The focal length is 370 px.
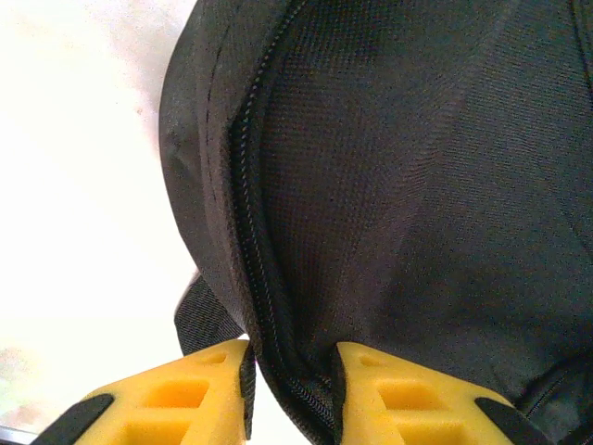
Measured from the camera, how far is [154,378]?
7.1cm

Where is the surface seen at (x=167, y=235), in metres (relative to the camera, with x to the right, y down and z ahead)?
(-0.065, 0.005, 0.192)

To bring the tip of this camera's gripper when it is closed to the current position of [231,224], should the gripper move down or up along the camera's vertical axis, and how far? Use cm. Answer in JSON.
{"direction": "up", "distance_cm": 3.4}

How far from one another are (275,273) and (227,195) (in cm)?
2.2

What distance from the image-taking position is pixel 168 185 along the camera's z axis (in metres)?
0.174

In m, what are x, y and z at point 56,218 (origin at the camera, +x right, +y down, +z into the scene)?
(-0.111, -0.003, 0.172)

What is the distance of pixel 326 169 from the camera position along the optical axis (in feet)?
0.286

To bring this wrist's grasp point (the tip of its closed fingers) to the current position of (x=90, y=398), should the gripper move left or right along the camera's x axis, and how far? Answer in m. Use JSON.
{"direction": "left", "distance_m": 0.036}

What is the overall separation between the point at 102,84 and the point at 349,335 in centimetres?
15.3

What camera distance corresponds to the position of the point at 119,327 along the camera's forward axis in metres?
0.197

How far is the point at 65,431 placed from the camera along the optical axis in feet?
0.179

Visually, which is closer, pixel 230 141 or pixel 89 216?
pixel 230 141

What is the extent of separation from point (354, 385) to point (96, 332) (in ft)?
0.562

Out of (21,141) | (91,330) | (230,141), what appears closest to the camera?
(230,141)

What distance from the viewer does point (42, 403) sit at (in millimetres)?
193

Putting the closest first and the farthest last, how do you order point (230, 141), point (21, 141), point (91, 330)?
point (230, 141) < point (21, 141) < point (91, 330)

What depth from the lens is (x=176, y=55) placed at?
16.7cm

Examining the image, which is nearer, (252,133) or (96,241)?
(252,133)

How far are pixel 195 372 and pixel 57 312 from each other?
14.9 cm

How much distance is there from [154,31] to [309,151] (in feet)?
0.415

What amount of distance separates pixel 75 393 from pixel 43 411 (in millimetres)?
18

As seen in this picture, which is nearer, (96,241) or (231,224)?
(231,224)

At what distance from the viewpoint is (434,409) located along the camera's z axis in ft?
0.213

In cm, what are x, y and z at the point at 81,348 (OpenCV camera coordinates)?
(-11.2, 6.5, 19.3)

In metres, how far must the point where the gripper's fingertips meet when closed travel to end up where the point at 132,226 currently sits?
0.127

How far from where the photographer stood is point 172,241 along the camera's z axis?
194 millimetres

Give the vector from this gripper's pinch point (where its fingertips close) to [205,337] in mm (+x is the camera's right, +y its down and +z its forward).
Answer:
(-50, 30, 116)
